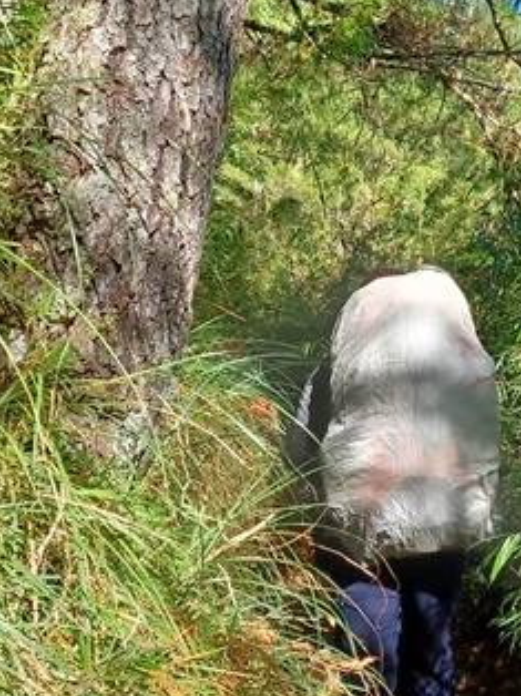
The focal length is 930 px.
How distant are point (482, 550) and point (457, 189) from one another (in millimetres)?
3371

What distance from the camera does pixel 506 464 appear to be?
2.43m

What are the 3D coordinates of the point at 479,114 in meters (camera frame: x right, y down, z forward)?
(0.92, -0.98, 3.91)

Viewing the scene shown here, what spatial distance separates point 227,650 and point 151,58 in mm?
1001

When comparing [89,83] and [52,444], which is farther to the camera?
[89,83]

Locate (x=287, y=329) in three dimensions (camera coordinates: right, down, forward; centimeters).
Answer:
(10, -6, 328)

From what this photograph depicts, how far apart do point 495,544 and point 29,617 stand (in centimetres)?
139

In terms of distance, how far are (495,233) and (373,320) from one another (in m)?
1.48

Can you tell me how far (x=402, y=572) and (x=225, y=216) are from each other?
1.98 metres

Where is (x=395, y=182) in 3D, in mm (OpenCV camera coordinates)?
(820, -992, 5657)

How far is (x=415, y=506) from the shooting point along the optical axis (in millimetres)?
1928

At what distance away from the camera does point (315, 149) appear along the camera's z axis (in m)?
5.17

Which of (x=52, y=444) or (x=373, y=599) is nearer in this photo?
(x=52, y=444)

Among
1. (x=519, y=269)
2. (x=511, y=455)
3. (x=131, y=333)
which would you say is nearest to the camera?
(x=131, y=333)

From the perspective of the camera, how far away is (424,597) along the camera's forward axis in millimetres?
2140

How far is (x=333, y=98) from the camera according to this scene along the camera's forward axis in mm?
4585

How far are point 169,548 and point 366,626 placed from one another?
79 cm

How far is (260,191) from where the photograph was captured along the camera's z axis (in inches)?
192

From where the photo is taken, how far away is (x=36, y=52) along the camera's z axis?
5.34 ft

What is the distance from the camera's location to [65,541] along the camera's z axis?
1.24 m

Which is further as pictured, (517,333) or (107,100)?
(517,333)

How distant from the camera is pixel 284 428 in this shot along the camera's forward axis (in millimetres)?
2105

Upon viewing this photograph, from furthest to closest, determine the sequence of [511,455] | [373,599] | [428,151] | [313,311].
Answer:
[428,151]
[313,311]
[511,455]
[373,599]
